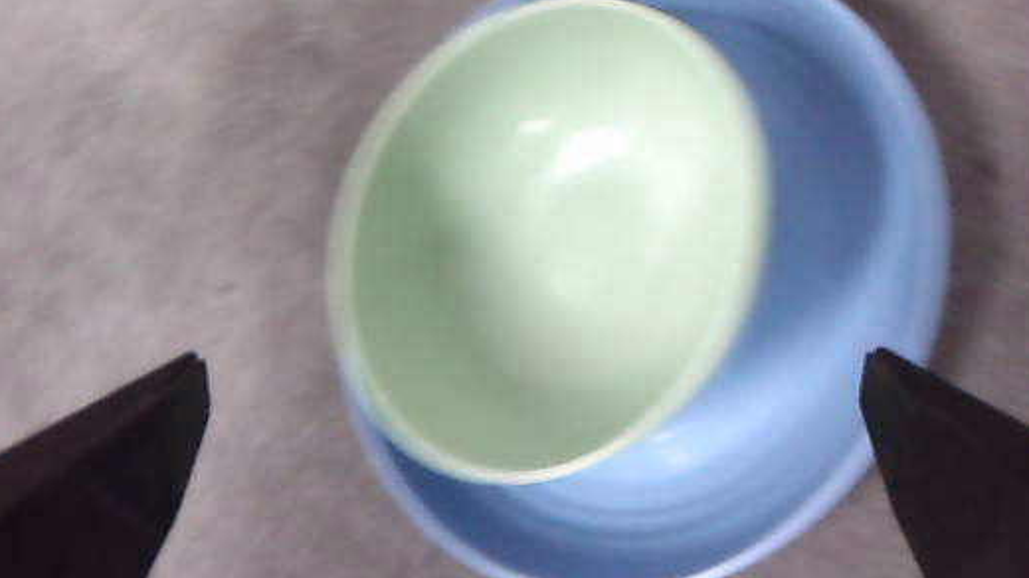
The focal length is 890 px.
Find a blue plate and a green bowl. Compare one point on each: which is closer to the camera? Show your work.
Blue plate: pixel (669, 515), depth ≈ 26.5 cm
Green bowl: pixel (551, 212), depth ≈ 31.5 cm
Compare the depths: 26.5 < 31.5
Closer to the camera: blue plate
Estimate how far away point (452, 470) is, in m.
0.25
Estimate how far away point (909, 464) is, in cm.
10.8
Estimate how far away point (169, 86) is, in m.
0.46
